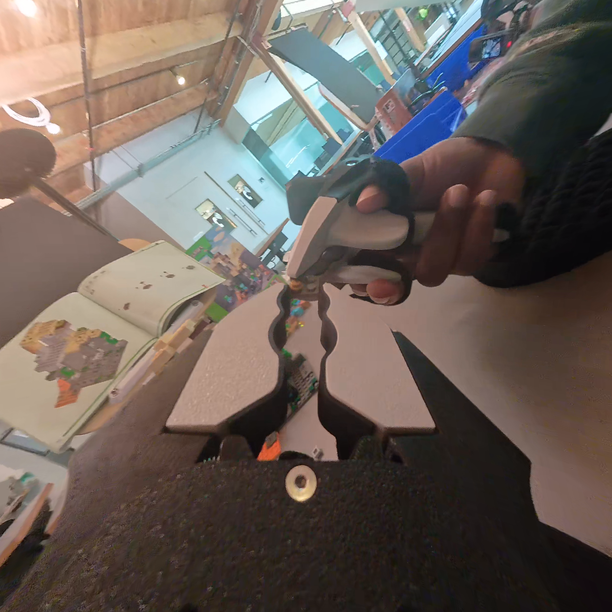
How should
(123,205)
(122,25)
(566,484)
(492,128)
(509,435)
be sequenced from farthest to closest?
(123,205)
(122,25)
(492,128)
(509,435)
(566,484)

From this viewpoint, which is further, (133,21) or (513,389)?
(133,21)

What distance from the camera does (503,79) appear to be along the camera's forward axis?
0.631 ft

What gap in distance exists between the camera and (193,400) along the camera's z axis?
0.068m

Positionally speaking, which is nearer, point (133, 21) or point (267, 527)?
point (267, 527)

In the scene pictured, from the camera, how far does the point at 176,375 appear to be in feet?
0.247

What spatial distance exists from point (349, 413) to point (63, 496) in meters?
2.229

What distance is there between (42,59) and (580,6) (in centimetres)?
417.8

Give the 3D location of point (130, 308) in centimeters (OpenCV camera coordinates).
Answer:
(-30.9, 0.5, 45.1)

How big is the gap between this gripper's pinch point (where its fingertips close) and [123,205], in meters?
5.636

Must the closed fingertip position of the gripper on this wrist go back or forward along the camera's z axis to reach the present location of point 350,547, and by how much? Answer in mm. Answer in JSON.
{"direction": "back", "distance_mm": 102}

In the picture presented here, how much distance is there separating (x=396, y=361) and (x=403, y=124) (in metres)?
1.060

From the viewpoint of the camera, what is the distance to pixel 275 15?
161.15 inches

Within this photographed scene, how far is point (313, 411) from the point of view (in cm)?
30.1

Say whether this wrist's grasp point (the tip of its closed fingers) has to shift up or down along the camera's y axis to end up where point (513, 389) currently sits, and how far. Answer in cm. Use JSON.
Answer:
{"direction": "down", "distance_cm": 6.4}

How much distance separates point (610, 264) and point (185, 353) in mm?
269

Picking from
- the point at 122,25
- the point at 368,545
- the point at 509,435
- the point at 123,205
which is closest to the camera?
the point at 368,545

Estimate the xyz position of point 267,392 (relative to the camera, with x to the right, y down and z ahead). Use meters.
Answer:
(-0.010, 0.024, 0.071)

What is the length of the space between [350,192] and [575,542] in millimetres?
191

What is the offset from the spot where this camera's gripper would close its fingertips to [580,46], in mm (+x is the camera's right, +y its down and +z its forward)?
(176, -156, 20)

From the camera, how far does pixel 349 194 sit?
0.153 metres

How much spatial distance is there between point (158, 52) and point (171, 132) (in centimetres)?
182.7

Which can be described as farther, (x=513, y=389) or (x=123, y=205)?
(x=123, y=205)

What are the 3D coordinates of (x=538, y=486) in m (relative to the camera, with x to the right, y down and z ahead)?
(0.118, 0.092, 0.131)

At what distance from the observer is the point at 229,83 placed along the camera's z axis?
497.6 cm

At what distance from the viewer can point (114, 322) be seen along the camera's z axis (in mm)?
445

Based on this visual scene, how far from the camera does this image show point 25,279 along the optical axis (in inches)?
18.02
